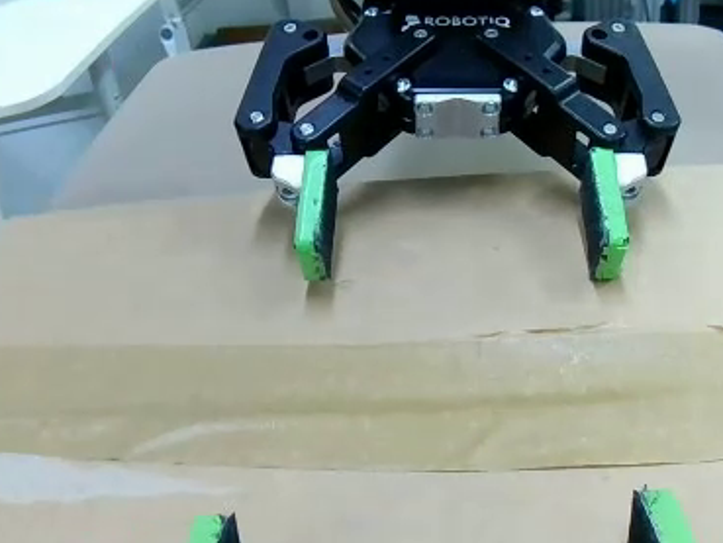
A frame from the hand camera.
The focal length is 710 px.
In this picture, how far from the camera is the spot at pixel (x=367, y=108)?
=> I'd estimate 0.241 meters.
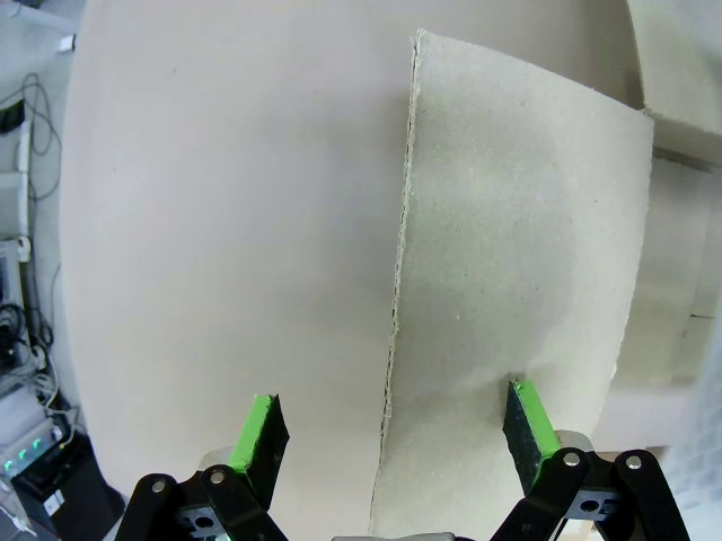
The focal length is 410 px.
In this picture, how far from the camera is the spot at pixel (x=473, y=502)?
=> I'd estimate 0.155 meters.
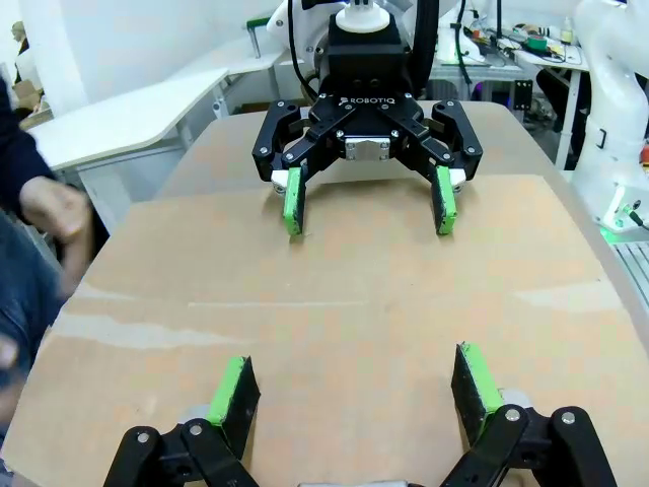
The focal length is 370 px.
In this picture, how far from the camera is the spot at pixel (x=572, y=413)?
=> I'd estimate 0.087 meters.
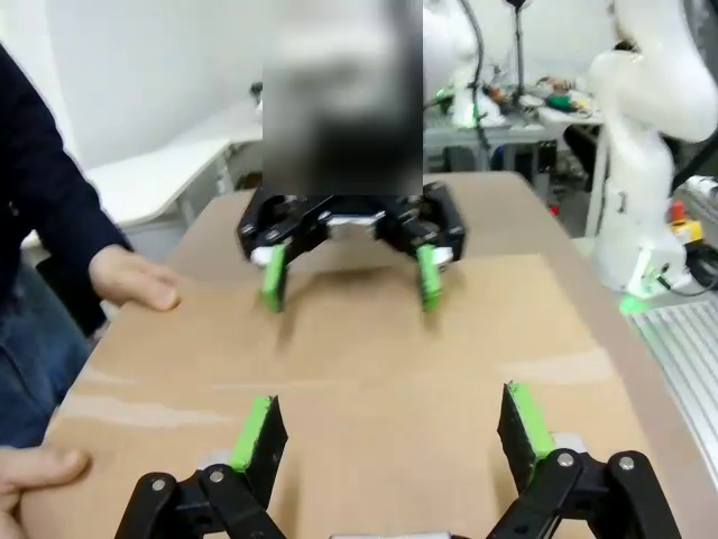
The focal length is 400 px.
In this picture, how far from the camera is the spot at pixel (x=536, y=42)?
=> I'd estimate 2.323 meters.
